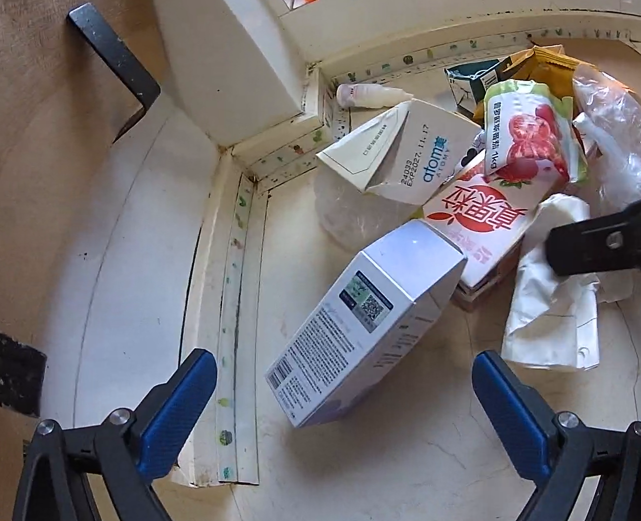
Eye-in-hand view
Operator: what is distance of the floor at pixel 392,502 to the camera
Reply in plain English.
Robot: The camera sees the floor at pixel 392,502 at a depth of 11.5 centimeters.
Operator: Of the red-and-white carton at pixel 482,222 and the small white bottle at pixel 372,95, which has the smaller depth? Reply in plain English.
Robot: Of the red-and-white carton at pixel 482,222 and the small white bottle at pixel 372,95, the one in front from the camera's view is the red-and-white carton.
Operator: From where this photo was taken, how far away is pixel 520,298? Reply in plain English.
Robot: The z-distance from the camera to pixel 520,298 is 10.2 centimeters.
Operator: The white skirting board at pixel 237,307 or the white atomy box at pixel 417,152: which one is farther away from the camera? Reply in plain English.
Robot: Looking at the white skirting board at pixel 237,307 and the white atomy box at pixel 417,152, the one further back is the white skirting board.
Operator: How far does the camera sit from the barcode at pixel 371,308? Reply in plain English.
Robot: As far as I can tell, the barcode at pixel 371,308 is 11.4 centimeters from the camera.
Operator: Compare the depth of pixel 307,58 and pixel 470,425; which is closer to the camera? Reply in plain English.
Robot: Of pixel 470,425 and pixel 307,58, the one nearer the lens is pixel 470,425.
